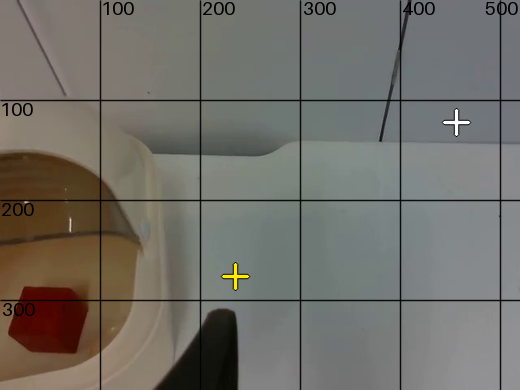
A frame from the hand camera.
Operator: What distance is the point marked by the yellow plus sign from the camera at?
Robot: Around 21.7 inches.
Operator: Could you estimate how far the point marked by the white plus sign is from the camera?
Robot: It's roughly 24.2 inches from the lens.
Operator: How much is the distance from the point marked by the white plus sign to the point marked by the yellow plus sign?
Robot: ~13.0 inches
